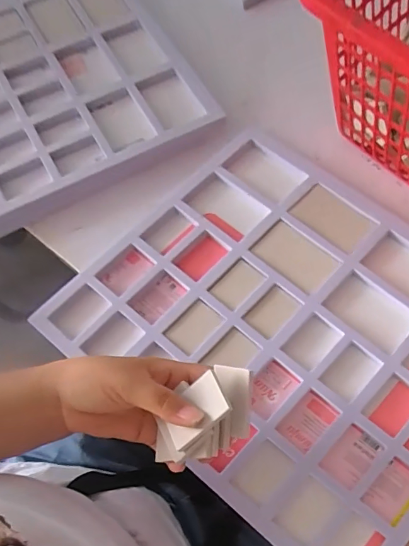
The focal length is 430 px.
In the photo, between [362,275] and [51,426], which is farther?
[362,275]

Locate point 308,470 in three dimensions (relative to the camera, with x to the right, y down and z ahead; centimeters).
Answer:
(9.4, 18.5, 35.3)

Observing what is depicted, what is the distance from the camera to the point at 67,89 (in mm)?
669

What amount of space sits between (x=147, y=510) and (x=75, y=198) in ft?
1.21

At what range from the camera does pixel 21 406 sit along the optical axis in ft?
1.09

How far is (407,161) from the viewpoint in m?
0.48

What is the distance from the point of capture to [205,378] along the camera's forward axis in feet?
1.04

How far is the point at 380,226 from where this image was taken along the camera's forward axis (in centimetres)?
47.5

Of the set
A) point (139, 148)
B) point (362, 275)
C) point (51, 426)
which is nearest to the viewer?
point (51, 426)

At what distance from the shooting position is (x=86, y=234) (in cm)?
55.8

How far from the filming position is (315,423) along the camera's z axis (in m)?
0.38

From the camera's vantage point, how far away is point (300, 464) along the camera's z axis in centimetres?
35.9

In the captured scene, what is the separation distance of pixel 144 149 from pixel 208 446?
395 millimetres

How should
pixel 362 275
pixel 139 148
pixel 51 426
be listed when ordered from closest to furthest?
pixel 51 426, pixel 362 275, pixel 139 148

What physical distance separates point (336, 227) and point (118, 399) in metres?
0.30

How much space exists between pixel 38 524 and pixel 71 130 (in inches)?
18.86

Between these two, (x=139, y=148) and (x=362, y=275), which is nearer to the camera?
(x=362, y=275)

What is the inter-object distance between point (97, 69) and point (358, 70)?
364 millimetres

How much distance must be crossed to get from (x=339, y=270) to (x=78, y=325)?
28.1 cm

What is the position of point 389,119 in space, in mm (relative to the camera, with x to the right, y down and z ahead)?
(190, -143, 454)

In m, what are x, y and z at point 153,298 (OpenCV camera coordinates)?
(-0.048, 0.040, 0.496)

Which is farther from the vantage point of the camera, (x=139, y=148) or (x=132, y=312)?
(x=139, y=148)

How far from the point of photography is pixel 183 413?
0.30 m
